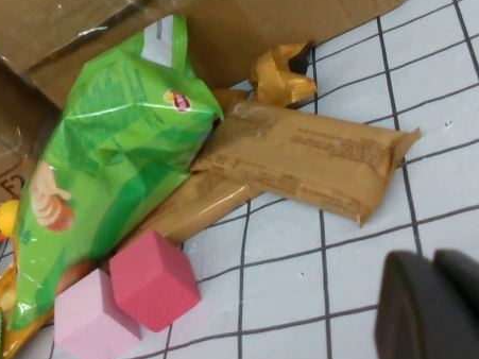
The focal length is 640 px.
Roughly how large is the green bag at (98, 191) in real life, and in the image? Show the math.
Actual size ≈ 21.1 cm
Endpoints: (28, 326), (185, 27)
Apparent size = sqrt((185 - 28)^2 + (326 - 27)^2) = 338 px
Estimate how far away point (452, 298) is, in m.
0.095
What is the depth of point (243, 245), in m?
0.380
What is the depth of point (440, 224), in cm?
31.6
